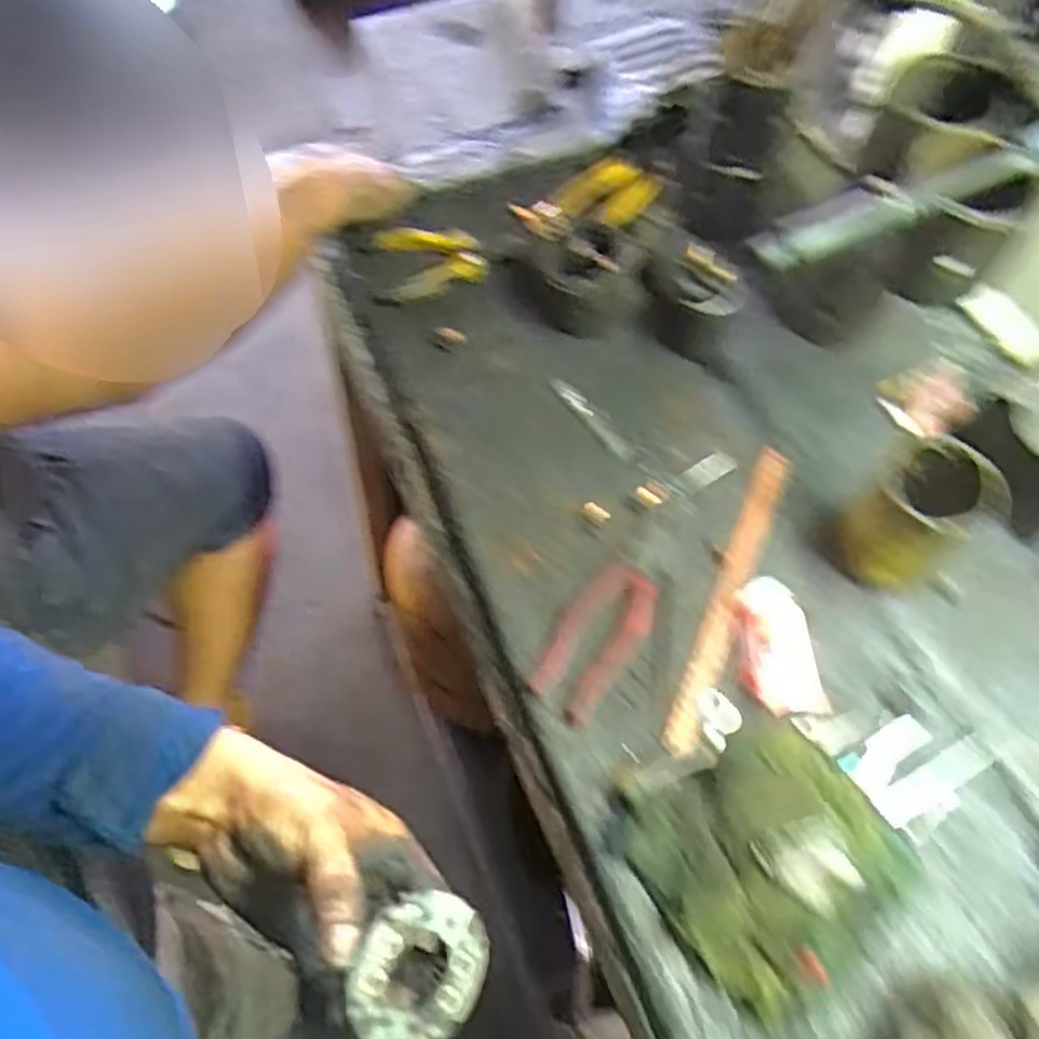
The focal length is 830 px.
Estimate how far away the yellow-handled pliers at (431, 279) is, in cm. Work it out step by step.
Opposite edges: (371, 249), (478, 240)
Physical span across the view ≈ 10.4 cm
Span in the image = sqrt((478 - 371)^2 + (249 - 240)^2) = 107 px
Distance = focal length * physical span / span in the image = 830 * 10.4 / 107 = 80.7 cm
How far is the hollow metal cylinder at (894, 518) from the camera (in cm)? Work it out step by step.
Opposite edges: (854, 581), (982, 454)
Physical span across the view ≈ 13.2 cm
Span in the image = sqrt((982 - 854)^2 + (581 - 454)^2) = 180 px
Distance = focal length * physical span / span in the image = 830 * 13.2 / 180 = 60.9 cm
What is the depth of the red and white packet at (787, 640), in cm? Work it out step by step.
Opposite edges: (755, 577), (794, 715)
Physical span across the view ≈ 10.6 cm
Span in the image = sqrt((794 - 755)^2 + (715 - 577)^2) = 143 px
Distance = focal length * physical span / span in the image = 830 * 10.6 / 143 = 61.5 cm
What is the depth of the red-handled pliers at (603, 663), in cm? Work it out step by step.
Opposite edges: (638, 569), (540, 698)
Physical span across the view ≈ 12.1 cm
Span in the image = sqrt((638 - 540)^2 + (698 - 569)^2) = 162 px
Distance = focal length * physical span / span in the image = 830 * 12.1 / 162 = 62.0 cm
